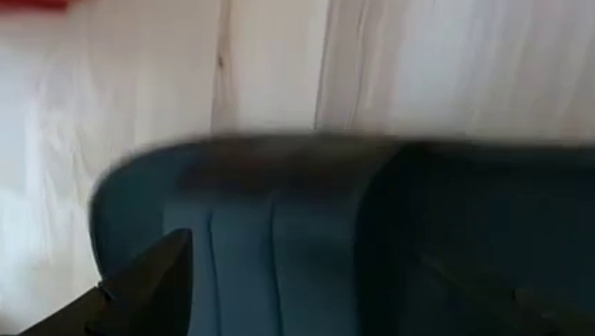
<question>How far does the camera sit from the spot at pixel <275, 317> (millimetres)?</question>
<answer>127 millimetres</answer>
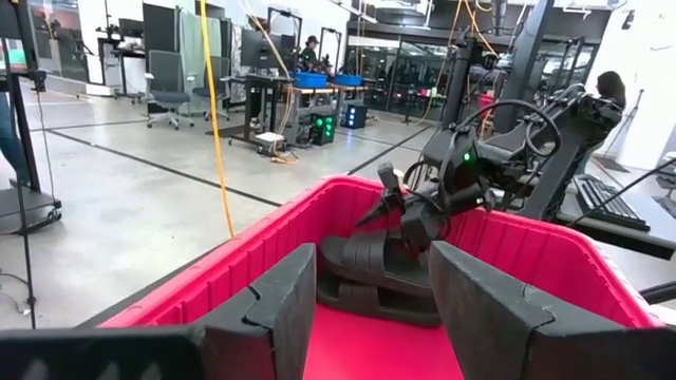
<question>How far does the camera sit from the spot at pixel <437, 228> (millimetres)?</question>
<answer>501 millimetres</answer>
